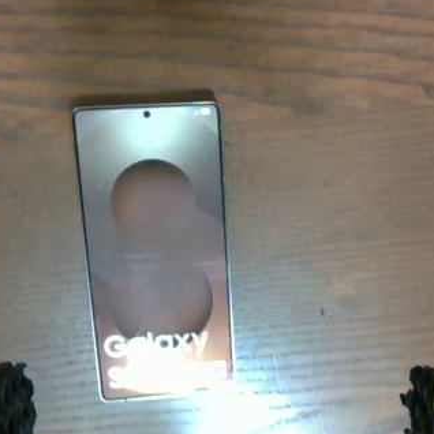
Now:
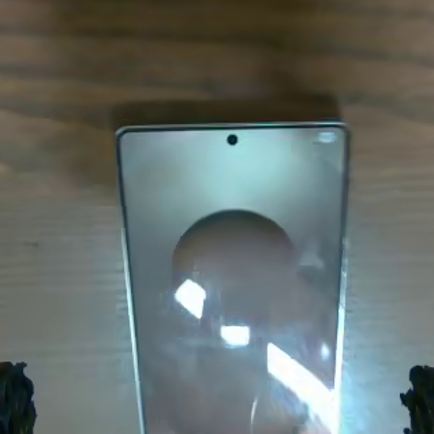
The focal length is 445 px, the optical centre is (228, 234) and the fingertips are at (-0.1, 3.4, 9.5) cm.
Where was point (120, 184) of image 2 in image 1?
[75, 147]
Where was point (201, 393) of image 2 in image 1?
[134, 296]
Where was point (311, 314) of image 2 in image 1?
[207, 232]
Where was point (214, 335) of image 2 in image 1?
[141, 250]
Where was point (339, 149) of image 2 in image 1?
[214, 118]
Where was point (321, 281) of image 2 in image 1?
[211, 208]
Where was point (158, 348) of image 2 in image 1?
[104, 262]
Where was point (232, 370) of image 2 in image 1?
[155, 278]
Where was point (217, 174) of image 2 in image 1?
[138, 136]
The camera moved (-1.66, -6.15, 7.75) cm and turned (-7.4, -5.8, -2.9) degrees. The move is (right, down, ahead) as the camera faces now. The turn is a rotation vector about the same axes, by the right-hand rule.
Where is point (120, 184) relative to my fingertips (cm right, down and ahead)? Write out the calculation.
In image 1: (75, 147)
Lens distortion: small
Corrected for the turn = (75, 147) rotated by (7.4, 5.8, 2.9) degrees = (126, 82)
Disparity in y = 82 - 184 = -102 px
Pixels from centre = 82 - 234 = -152 px
Depth = (focal length × move down - pixels from centre × move ahead) / disparity = (445 × (-6.15) - (-152) × 7.75) / (-102) = (-2736.75 - (-1178)) / (-102) = -1558.75 / (-102) = 15.3 cm
Right of the camera = (x - centre x) × depth / focal length = (120 - 228) × 15.3 / 445 = -3.7 cm
Down from the camera = (y - centre y) × depth / focal length = (184 - 234) × 15.3 / 445 = -1.7 cm
From the fingertips = (right, down, depth) - fingertips = (-3.7, -1.7, 15.3) - (-0.1, 3.4, 9.5) = (-3.6, -5.1, 5.8) cm
Is that point where the fingertips would close? no
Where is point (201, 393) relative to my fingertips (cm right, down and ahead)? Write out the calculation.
In image 1: (134, 296)
Lens distortion: small
Corrected for the turn = (134, 296) rotated by (7.4, 5.8, 2.9) degrees = (179, 234)
Disparity in y = 234 - 393 = -159 px
Pixels from centre = 234 - 234 = 0 px
Depth = (focal length × move down - pixels from centre × move ahead) / disparity = (445 × (-6.15) - 0 × 7.75) / (-159) = (-2736.75 - 0) / (-159) = -2736.75 / (-159) = 17.2 cm
Right of the camera = (x - centre x) × depth / focal length = (201 - 228) × 17.2 / 445 = -1.0 cm
Down from the camera = (y - centre y) × depth / focal length = (393 - 234) × 17.2 / 445 = 6.1 cm
From the fingertips = (right, down, depth) - fingertips = (-1.0, 6.1, 17.2) - (-0.1, 3.4, 9.5) = (-0.9, 2.7, 7.7) cm
Is that point where the fingertips would close? no
